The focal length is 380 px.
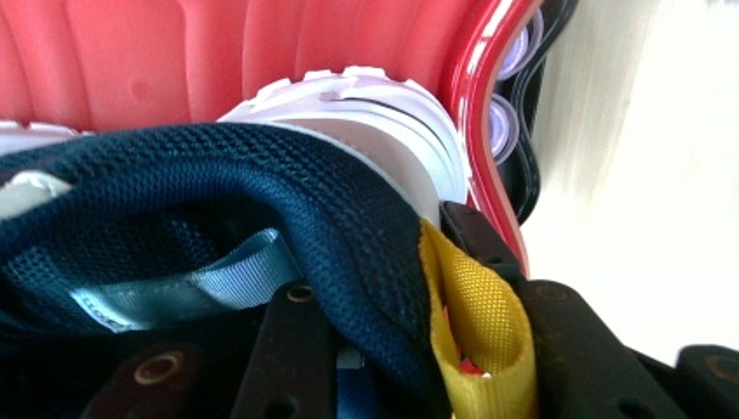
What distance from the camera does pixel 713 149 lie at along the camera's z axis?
360 mm

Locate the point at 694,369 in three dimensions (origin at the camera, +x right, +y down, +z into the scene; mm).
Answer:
(48, 24, 56)

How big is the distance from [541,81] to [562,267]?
21.5 centimetres

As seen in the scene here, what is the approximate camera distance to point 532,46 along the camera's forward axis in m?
0.280

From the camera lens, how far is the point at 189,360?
60mm

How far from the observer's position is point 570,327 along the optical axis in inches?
2.50

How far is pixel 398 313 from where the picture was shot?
70 mm

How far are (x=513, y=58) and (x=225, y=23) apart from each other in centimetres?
23.3

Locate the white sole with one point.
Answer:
[366, 109]

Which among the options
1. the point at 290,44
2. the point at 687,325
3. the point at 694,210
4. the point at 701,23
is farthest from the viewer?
the point at 687,325

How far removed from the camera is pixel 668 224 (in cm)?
39.1

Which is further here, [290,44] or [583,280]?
[583,280]

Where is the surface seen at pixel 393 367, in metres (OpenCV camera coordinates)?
(0.004, 0.028, 0.067)

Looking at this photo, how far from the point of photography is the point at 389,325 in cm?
6.9

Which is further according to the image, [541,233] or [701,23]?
[541,233]

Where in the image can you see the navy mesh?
(288,184)

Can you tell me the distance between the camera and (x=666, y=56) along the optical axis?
0.354m

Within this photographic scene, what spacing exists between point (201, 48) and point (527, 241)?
1.366 feet

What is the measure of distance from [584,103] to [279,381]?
432 mm
